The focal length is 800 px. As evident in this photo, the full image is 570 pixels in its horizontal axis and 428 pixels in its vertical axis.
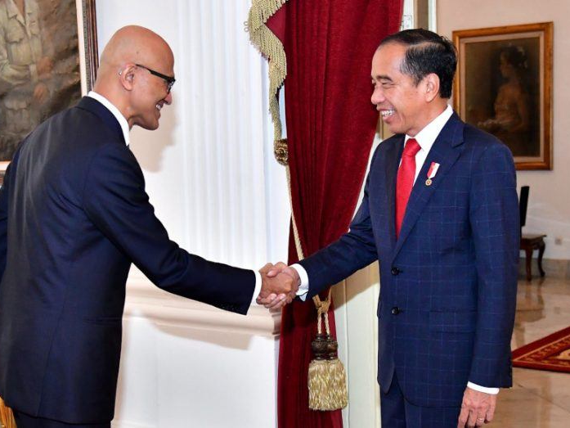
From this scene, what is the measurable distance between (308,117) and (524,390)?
3.31 metres

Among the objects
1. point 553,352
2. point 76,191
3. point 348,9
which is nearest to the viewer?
point 76,191

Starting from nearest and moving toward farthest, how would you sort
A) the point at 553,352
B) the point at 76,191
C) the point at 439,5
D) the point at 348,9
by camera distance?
the point at 76,191 → the point at 348,9 → the point at 553,352 → the point at 439,5

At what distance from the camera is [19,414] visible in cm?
267

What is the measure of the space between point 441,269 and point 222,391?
1.75 meters

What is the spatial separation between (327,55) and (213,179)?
878 millimetres

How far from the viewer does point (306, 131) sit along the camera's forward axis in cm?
361

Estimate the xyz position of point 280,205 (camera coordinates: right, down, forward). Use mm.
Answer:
(-24, -40, 3861)

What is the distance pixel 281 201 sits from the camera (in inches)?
152

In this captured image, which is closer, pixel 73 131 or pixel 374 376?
pixel 73 131

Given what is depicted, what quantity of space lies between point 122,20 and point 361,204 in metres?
1.94

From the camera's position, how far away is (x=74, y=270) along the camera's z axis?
8.25 feet

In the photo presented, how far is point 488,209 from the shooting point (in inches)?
97.1

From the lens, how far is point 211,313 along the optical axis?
3.94 m

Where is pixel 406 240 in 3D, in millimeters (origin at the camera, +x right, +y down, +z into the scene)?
(400, 86, 2633)

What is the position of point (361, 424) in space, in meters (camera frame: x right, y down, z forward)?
(0.36, 1.00, 3.80)

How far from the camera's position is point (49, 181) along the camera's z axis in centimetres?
253

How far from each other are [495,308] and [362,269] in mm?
1339

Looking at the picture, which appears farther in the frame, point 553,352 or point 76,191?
point 553,352

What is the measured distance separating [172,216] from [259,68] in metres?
0.92

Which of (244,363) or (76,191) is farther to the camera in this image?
(244,363)

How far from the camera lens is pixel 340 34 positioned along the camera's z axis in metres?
3.51

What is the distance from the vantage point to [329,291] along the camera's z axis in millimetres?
3623
